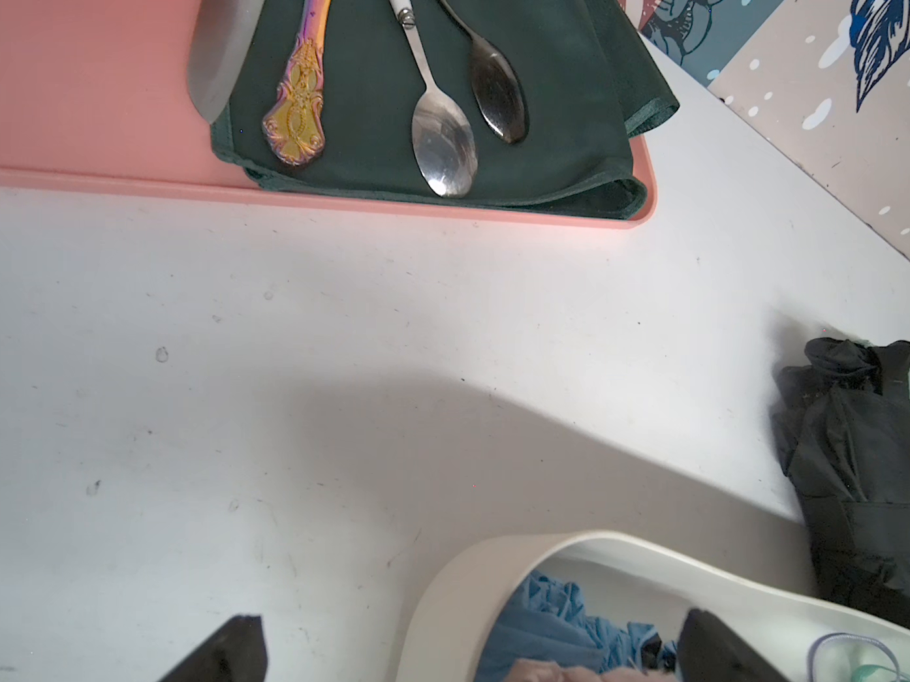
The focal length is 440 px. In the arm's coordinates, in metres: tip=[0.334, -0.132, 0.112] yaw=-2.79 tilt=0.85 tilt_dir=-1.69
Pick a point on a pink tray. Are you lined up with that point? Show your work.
Pink tray: pixel (23, 87)
Where the gripper would land if lowered straight down: (364, 575)
Error right in the image ≈ -0.136 m
Error up in the image ≈ 0.166 m
Image right, in the arm's axes = (cos(yaw), sin(yaw)) = (cos(-2.79), sin(-2.79)) = (-0.939, -0.344)
Image up, in the arm's axes = (-sin(yaw), cos(yaw)) = (0.344, -0.939)
Move = error right × image right + error up × image up = -0.136 × (-0.939, -0.344) + 0.166 × (0.344, -0.939) = (0.185, -0.109) m
Target = tip + move = (0.334, -0.132) + (0.185, -0.109) = (0.519, -0.241) m
Distance to move = √(0.185² + (-0.109)²) = 0.215 m
Lined up (within 0.02 m)? 0.215 ≥ 0.02, so no
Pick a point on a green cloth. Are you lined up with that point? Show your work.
Green cloth: pixel (566, 82)
Where the gripper would land if lowered straight down: (364, 575)
Error right in the image ≈ 0.105 m
Error up in the image ≈ 0.265 m
Image right, in the arm's axes = (cos(yaw), sin(yaw)) = (cos(-2.79), sin(-2.79)) = (-0.939, -0.344)
Image up, in the arm's axes = (-sin(yaw), cos(yaw)) = (0.344, -0.939)
Move = error right × image right + error up × image up = 0.105 × (-0.939, -0.344) + 0.265 × (0.344, -0.939) = (-0.007, -0.285) m
Target = tip + move = (0.334, -0.132) + (-0.007, -0.285) = (0.327, -0.417) m
Distance to move = √((-0.007)² + (-0.285)²) = 0.285 m
Lined up (within 0.02 m)? 0.285 ≥ 0.02, so no
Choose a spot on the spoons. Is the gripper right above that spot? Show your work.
Spoons: pixel (446, 149)
Where the gripper would land if lowered straight down: (364, 575)
Error right in the image ≈ 0.028 m
Error up in the image ≈ 0.195 m
Image right, in the arm's axes = (cos(yaw), sin(yaw)) = (cos(-2.79), sin(-2.79)) = (-0.939, -0.344)
Image up, in the arm's axes = (-sin(yaw), cos(yaw)) = (0.344, -0.939)
Move = error right × image right + error up × image up = 0.028 × (-0.939, -0.344) + 0.195 × (0.344, -0.939) = (0.041, -0.193) m
Target = tip + move = (0.334, -0.132) + (0.041, -0.193) = (0.375, -0.325) m
Distance to move = √(0.041² + (-0.193)²) = 0.197 m
Lined up (within 0.02 m)? 0.197 ≥ 0.02, so no
